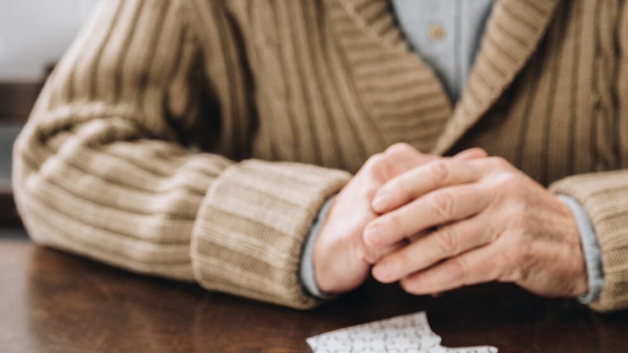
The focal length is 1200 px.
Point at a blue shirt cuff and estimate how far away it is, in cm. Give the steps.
Pixel: (587, 250)
Endpoints: (575, 199), (597, 297)
Apparent span = √((597 - 575)² + (297 - 199)²) = 100 px
True span ≈ 7.7 cm
Distance from the camera = focal length × true span / apparent span = 1200 × 7.7 / 100 = 92.4 cm
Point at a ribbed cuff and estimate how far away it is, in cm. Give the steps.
Pixel: (259, 228)
Endpoints: (221, 290), (302, 164)
Apparent span = √((302 - 221)² + (290 - 164)²) = 150 px
True span ≈ 11.9 cm
Distance from the camera = focal length × true span / apparent span = 1200 × 11.9 / 150 = 95.2 cm
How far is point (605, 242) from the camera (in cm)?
90.7
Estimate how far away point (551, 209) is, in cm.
92.7
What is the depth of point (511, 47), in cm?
105.8
